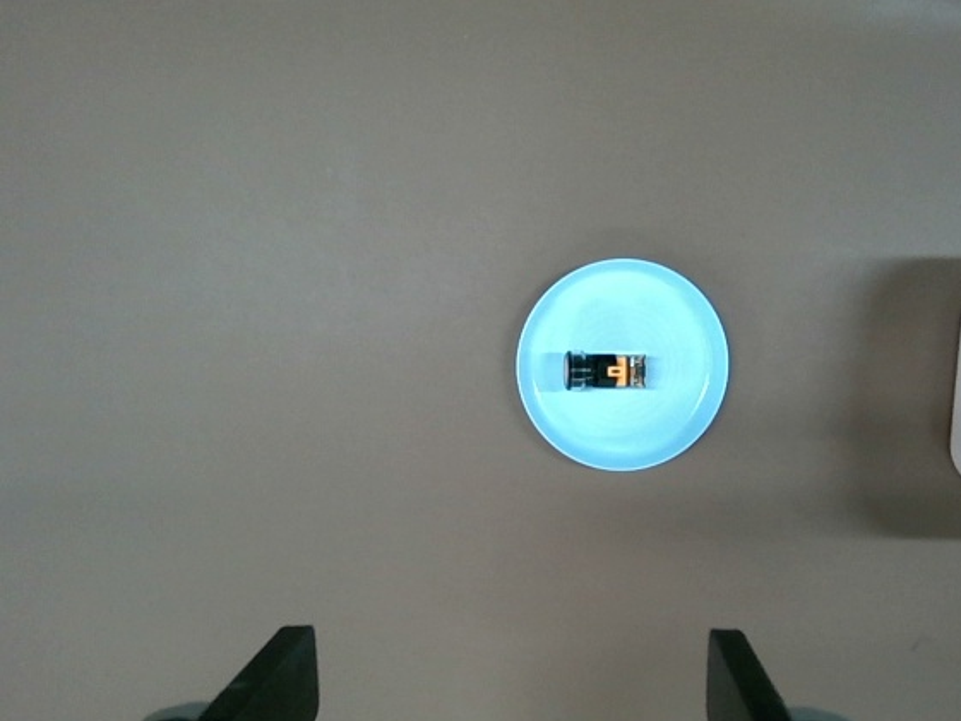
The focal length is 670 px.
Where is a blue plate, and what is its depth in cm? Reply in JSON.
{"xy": [581, 432], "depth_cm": 60.2}
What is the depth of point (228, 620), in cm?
62.5
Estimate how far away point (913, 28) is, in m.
0.56
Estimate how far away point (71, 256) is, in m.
0.58
